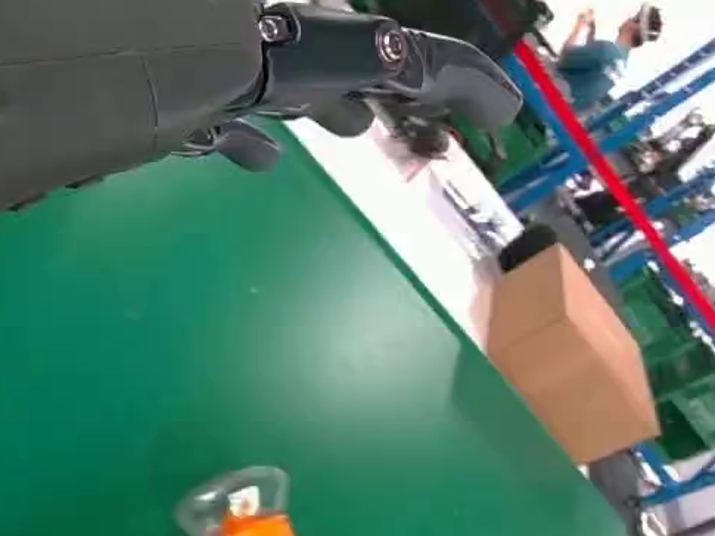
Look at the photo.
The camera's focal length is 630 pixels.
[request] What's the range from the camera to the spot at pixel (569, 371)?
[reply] 75.4 cm, roughly.
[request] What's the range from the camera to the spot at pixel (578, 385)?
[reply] 75.8 cm, roughly.
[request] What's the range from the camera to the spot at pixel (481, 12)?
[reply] 181.8 cm, roughly.
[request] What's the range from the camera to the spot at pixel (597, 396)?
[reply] 75.9 cm, roughly.
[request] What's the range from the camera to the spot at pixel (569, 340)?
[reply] 74.1 cm, roughly.
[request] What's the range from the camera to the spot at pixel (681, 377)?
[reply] 246.9 cm, roughly.
